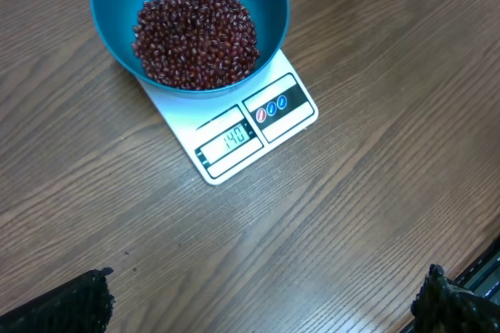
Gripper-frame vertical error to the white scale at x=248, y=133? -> 1.8 inches down
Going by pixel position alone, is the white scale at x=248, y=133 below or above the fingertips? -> above
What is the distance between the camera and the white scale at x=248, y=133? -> roughly 14.2 inches
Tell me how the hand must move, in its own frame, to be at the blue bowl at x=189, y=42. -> 3.2 inches left, 1.9 inches up, 10.9 inches forward
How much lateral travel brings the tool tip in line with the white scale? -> 0.9 inches left
